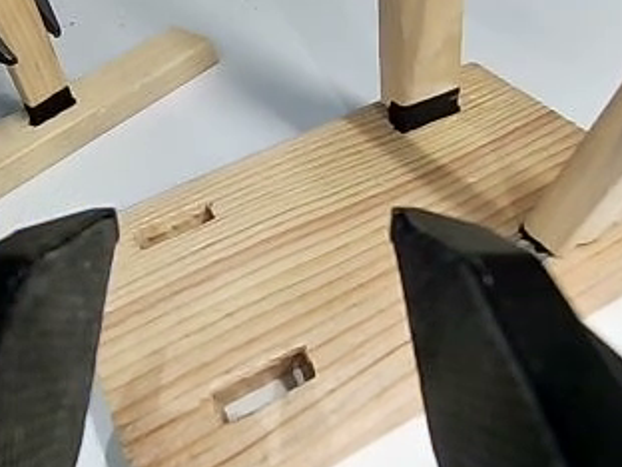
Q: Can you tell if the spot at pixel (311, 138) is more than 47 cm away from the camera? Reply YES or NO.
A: NO
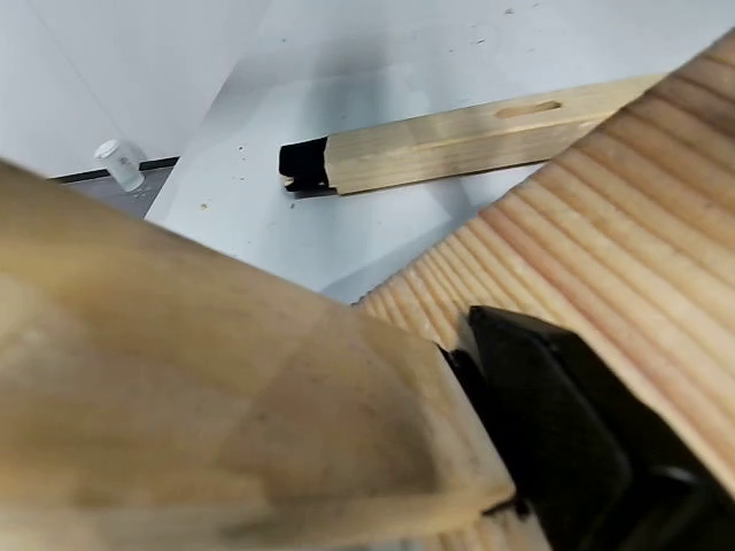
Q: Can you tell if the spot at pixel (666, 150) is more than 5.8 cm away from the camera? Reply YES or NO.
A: YES
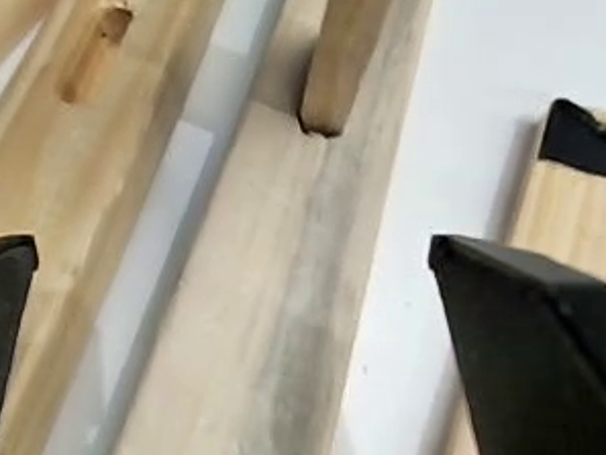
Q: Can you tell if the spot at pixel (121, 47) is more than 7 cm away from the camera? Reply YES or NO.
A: YES
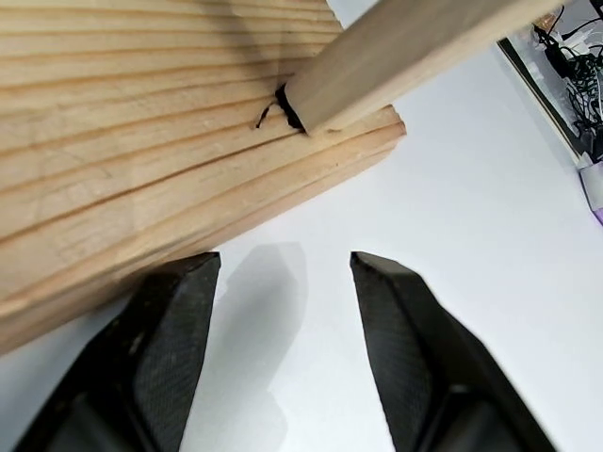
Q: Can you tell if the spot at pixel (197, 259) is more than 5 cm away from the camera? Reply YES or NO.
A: YES
